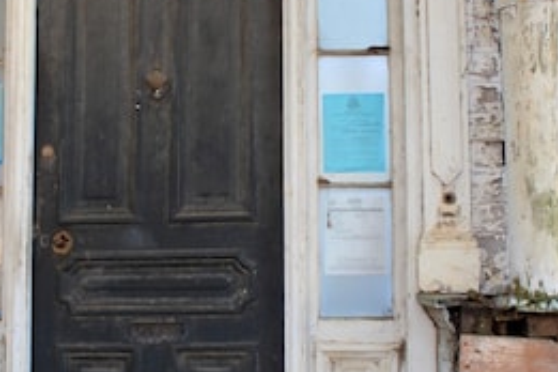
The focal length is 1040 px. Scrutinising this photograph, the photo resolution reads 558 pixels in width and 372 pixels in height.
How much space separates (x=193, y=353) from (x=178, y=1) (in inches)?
54.2

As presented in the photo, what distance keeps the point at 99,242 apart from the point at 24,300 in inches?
14.1

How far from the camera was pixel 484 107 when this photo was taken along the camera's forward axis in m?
3.90

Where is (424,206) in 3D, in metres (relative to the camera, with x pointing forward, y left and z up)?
(3.84, -0.52, -0.07)

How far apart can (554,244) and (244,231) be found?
1.12 m

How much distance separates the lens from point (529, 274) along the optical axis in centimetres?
359

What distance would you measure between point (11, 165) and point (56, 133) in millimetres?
217

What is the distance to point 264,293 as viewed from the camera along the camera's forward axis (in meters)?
3.96

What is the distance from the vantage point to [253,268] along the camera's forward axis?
397cm

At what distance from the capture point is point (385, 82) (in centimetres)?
401

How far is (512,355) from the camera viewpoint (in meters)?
3.49

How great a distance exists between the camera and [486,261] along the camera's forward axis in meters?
3.87

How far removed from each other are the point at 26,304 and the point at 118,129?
2.51ft

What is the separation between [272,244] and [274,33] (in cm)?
82

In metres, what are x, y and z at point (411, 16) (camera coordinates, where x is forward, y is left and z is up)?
(3.93, -0.49, 0.63)

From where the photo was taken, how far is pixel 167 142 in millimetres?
4024

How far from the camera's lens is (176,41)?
13.4ft

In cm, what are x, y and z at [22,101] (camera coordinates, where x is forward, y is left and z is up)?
(397, 99, 33)
